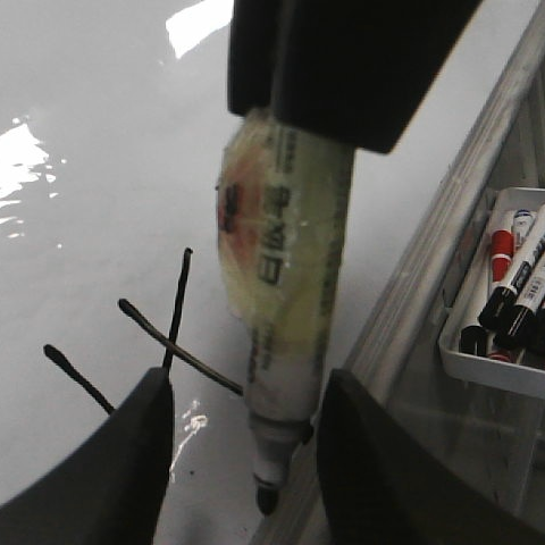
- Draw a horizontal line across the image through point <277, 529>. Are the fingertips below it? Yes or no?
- No.
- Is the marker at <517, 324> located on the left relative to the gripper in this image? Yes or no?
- no
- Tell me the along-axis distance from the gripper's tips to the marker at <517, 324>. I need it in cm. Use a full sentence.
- For the fingertips to be even with the marker at <517, 324>, the arm must advance 23.7 cm.
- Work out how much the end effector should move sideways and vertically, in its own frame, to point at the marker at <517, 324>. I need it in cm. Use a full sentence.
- Move the gripper 18.5 cm to the right and 10.8 cm down.
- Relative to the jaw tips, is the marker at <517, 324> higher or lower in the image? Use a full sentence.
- The marker at <517, 324> is higher in the image.
